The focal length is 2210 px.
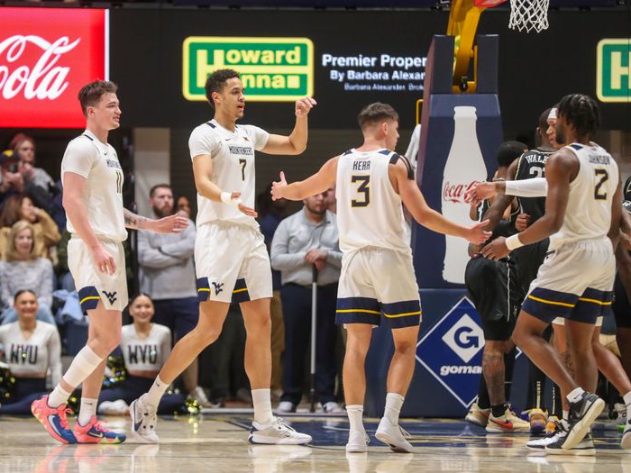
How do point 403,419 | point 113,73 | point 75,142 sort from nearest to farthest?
point 75,142 < point 403,419 < point 113,73

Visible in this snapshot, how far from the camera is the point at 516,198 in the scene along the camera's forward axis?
16184mm

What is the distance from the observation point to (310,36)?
23.8 m

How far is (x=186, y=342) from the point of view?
1410 centimetres

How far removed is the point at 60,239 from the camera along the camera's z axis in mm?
22823

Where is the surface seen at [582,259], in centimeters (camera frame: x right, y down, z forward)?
(159, 13, 1312)

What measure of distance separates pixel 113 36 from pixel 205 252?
32.0 feet

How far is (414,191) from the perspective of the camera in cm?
1329

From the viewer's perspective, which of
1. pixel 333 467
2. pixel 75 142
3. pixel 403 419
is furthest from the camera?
pixel 403 419

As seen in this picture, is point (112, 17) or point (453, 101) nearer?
point (453, 101)

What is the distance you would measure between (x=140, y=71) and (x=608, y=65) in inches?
200

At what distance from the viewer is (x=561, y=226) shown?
42.5 ft

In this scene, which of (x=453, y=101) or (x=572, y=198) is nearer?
(x=572, y=198)

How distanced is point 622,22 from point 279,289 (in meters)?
4.83

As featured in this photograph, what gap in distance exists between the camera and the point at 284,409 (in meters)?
20.0

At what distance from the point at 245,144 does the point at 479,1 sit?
13.0 feet

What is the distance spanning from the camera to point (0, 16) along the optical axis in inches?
925

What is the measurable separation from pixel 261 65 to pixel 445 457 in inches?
444

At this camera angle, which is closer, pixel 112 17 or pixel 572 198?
pixel 572 198

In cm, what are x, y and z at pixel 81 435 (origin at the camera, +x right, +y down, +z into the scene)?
(-150, 128, 1417)

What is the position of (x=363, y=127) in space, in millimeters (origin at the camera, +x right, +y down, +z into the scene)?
(301, -681, 13800)

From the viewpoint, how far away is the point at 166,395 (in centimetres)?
1994

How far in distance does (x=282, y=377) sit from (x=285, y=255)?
1.63 meters
